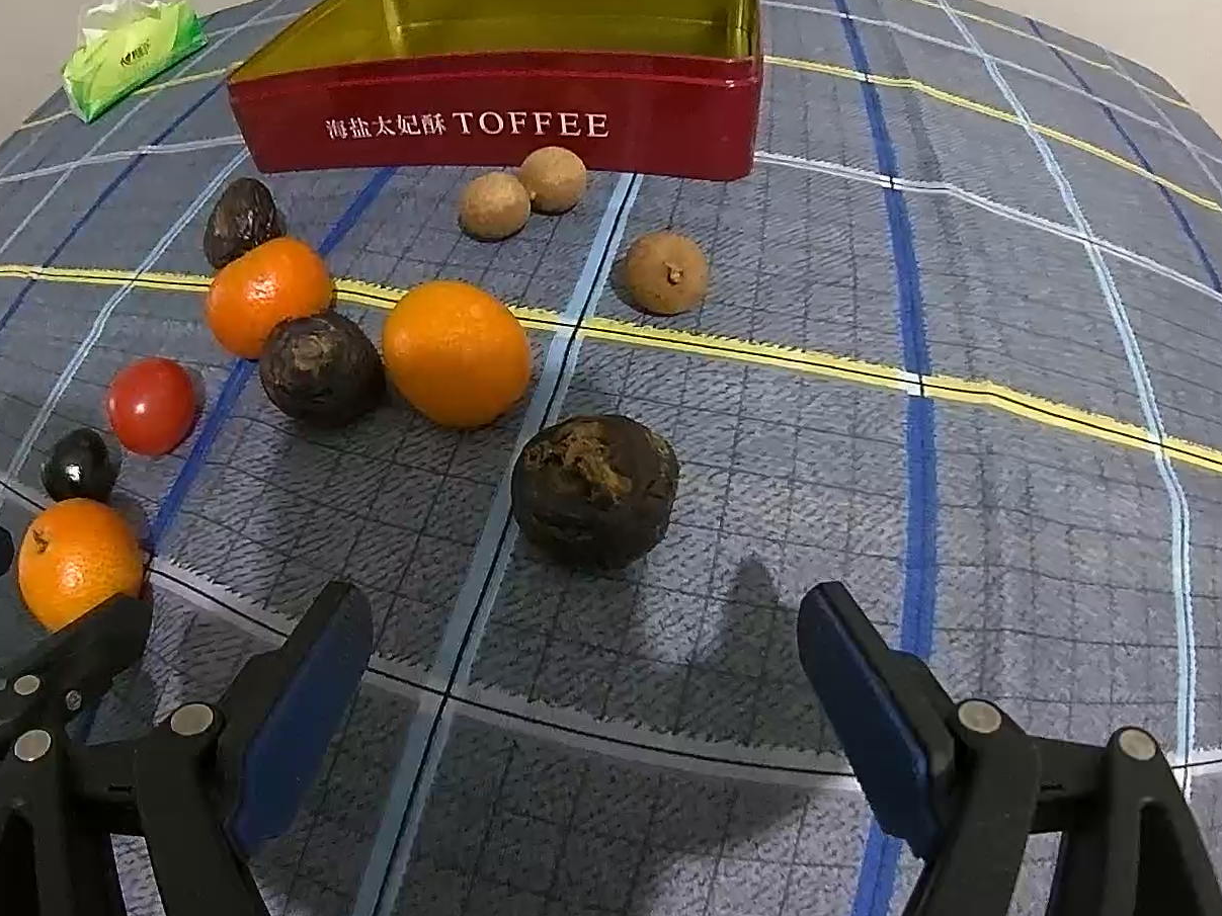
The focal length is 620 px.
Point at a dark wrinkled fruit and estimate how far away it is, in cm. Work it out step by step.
Location: (596, 482)
Edge pixels: (511, 491), (675, 491)
Apparent size = 675 - 511 = 164 px
True size ≈ 3.6 cm
Distance from the camera = focal length × true size / apparent size = 620 × 3.6 / 164 = 13.6 cm
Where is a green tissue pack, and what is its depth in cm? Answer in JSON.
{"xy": [130, 38], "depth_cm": 35.5}
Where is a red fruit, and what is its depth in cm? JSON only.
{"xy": [152, 404], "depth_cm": 15.5}
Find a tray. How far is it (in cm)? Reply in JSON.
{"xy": [625, 57], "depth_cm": 18.6}
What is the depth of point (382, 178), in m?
0.238
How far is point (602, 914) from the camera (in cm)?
10.0
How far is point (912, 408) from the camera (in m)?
0.162
